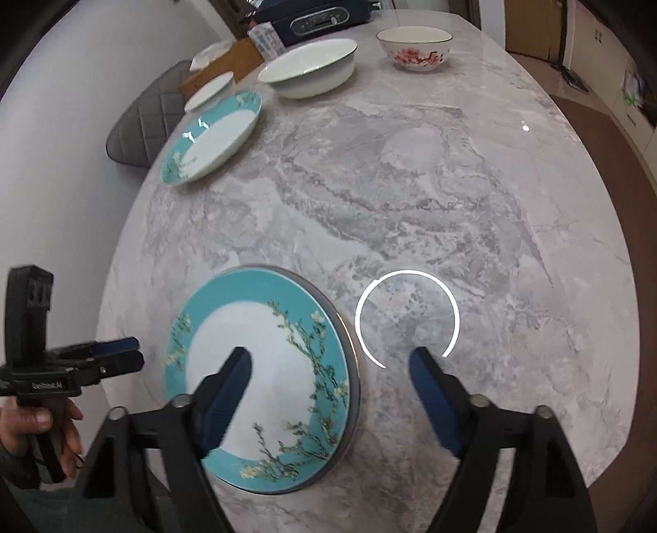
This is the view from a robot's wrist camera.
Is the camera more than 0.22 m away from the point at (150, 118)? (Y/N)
Y.

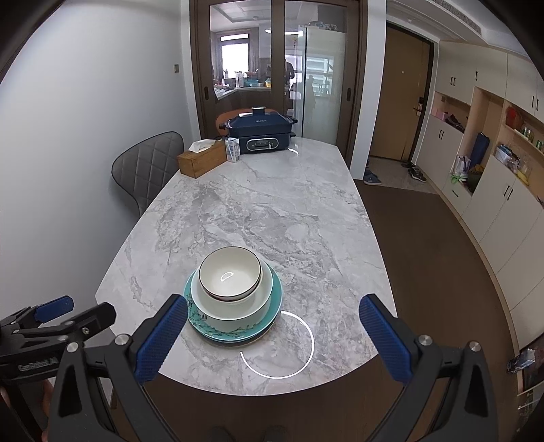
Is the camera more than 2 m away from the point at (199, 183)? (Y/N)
N.

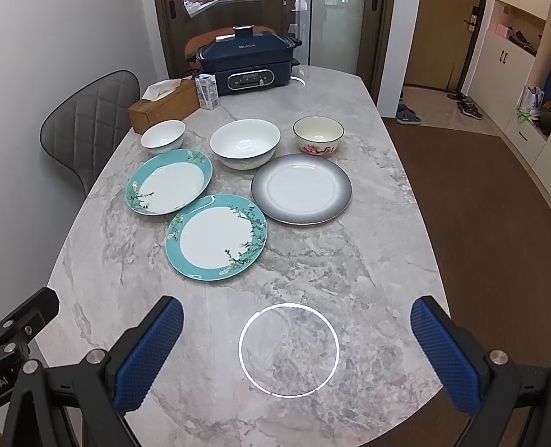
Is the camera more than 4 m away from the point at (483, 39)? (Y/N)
N.

